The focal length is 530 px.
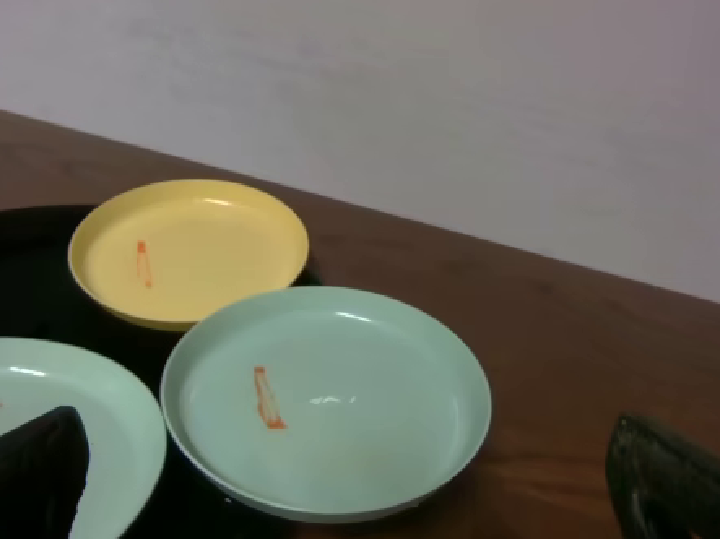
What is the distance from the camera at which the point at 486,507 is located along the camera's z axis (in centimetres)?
29.8

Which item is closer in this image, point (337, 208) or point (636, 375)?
point (636, 375)

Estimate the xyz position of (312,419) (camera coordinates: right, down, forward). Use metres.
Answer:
(-0.027, 0.085, 0.299)

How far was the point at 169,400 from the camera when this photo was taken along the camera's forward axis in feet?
0.914

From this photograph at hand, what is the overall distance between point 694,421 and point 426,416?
22.8 cm

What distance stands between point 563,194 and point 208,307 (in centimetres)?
39.5

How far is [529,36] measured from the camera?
0.506m

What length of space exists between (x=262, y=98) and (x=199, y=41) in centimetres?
9.4

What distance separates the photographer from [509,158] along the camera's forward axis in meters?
0.565

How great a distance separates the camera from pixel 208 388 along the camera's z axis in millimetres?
303

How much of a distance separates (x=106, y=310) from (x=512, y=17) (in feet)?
1.453

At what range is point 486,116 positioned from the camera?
55.0cm

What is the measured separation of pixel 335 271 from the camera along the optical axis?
1.592 feet

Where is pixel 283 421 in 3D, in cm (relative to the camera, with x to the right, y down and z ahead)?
(-4.3, 8.5, 29.4)

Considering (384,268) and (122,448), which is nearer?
(122,448)

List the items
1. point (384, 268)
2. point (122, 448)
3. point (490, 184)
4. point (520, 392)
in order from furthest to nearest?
point (490, 184) > point (384, 268) > point (520, 392) > point (122, 448)

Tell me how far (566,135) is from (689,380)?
0.256 m

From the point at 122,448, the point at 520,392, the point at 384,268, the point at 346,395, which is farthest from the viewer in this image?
the point at 384,268

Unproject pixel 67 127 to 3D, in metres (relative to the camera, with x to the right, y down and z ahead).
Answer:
(-0.382, -0.185, 0.667)

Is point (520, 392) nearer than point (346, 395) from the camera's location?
No

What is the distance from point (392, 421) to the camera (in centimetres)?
30.6

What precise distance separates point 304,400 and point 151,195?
248mm

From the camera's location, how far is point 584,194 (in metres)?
0.565
